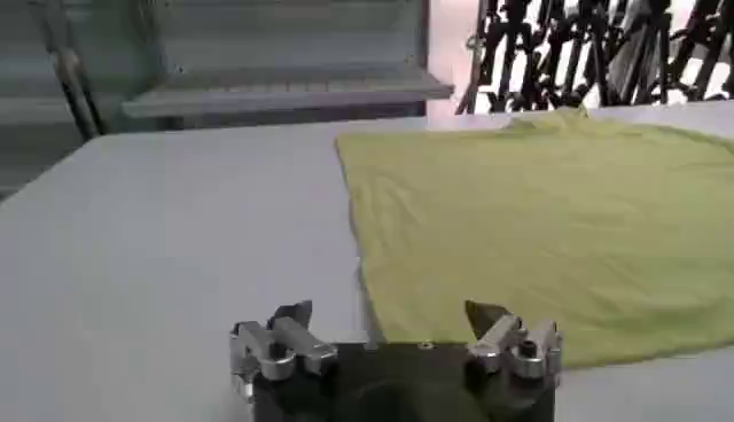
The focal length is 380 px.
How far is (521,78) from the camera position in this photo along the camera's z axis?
1.30 m

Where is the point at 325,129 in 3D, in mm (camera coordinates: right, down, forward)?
(-67, -135, 590)

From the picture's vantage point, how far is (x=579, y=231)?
33.9 cm

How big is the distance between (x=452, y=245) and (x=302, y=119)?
1.16m

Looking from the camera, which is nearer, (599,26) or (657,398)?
(657,398)

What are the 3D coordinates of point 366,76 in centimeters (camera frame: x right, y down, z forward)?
(-0.6, -44.4, 120.4)

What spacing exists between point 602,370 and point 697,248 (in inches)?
7.48

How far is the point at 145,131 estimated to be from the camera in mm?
1119

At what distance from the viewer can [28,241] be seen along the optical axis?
33.2 cm

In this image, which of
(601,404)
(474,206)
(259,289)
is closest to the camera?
(601,404)

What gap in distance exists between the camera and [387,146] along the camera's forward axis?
522 mm

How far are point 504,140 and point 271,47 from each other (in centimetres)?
102.9

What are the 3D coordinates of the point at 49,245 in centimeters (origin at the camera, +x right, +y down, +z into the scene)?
(-27.6, 2.6, 32.5)

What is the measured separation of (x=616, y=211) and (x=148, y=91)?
1.23 meters

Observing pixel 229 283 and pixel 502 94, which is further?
pixel 502 94

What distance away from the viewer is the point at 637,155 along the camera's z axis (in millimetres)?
495

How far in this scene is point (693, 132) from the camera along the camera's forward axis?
0.54m

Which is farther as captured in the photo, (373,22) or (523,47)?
(373,22)

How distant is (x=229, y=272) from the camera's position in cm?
29.3

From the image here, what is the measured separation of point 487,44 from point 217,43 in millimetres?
919

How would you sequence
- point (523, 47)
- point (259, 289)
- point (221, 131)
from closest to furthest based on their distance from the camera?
point (259, 289), point (221, 131), point (523, 47)

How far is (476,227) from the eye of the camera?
34.6 cm

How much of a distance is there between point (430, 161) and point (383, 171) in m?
0.07
